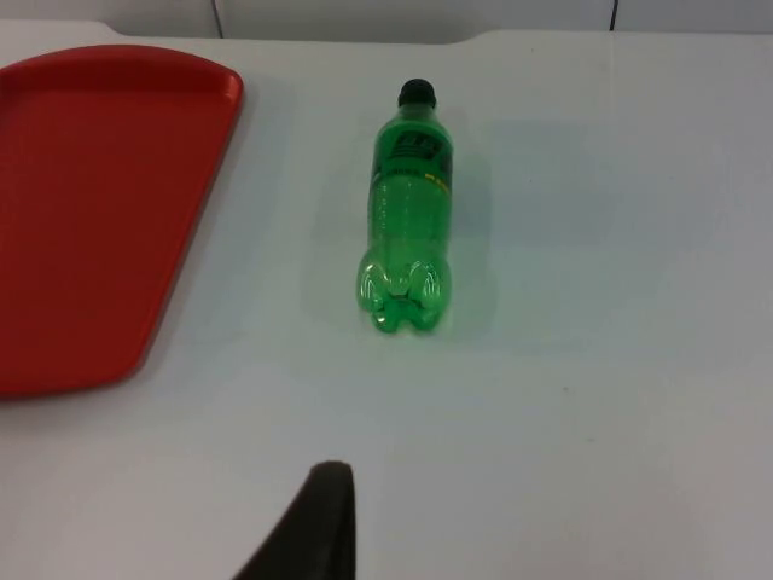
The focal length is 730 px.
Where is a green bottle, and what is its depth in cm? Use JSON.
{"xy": [404, 278], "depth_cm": 45.5}
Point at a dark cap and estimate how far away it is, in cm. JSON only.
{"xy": [417, 91], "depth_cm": 59.1}
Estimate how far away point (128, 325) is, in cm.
50.7
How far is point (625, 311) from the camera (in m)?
0.490
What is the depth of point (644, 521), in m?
0.396
